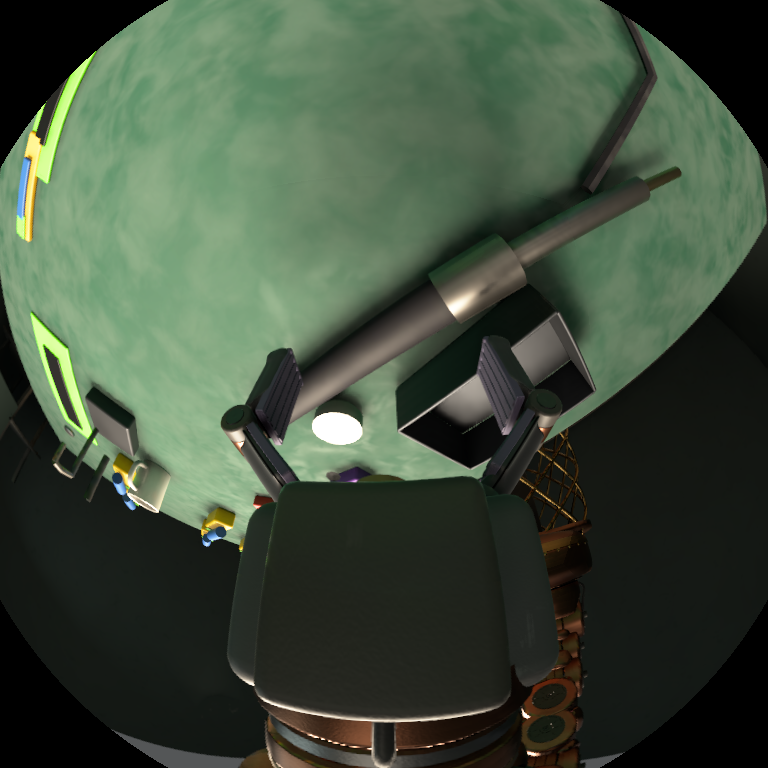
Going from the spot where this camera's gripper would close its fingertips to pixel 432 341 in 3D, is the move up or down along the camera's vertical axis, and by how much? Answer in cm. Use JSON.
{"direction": "up", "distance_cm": 2.0}

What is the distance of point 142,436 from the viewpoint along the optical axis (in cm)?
31.2

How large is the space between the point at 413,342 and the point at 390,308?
2.6 cm

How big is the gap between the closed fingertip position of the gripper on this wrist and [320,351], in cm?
9.2

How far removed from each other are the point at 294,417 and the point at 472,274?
0.176 m

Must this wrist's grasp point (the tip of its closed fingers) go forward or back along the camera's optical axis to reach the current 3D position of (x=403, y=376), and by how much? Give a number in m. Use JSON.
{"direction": "forward", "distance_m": 0.092}

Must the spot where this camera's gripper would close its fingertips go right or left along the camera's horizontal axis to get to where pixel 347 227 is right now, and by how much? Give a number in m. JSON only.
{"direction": "left", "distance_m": 0.025}

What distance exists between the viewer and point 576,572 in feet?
0.969

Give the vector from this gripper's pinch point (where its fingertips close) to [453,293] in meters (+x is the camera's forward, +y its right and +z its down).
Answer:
(0.005, 0.037, -0.038)

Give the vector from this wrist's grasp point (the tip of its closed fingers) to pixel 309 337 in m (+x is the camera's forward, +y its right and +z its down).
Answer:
(0.065, -0.061, -0.024)

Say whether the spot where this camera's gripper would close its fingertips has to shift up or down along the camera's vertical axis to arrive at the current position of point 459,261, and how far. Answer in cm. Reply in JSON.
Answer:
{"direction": "up", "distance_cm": 5.8}

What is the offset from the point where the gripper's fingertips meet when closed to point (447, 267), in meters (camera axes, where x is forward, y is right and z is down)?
(0.007, 0.035, -0.055)

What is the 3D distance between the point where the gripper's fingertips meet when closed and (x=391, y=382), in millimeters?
98

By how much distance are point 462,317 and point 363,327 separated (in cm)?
6.5

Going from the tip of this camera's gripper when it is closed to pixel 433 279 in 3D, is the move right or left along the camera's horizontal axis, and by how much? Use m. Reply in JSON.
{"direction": "right", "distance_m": 0.027}

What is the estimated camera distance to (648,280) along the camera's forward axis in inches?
5.78

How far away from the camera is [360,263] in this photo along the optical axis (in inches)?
6.39

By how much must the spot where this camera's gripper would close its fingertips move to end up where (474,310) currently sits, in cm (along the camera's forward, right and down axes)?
(1.2, 5.2, -3.1)

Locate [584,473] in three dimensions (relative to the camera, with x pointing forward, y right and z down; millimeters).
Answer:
(1326, 1316, 587)

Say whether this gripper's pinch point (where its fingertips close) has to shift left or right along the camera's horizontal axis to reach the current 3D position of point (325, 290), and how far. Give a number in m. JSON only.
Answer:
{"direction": "left", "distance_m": 0.043}
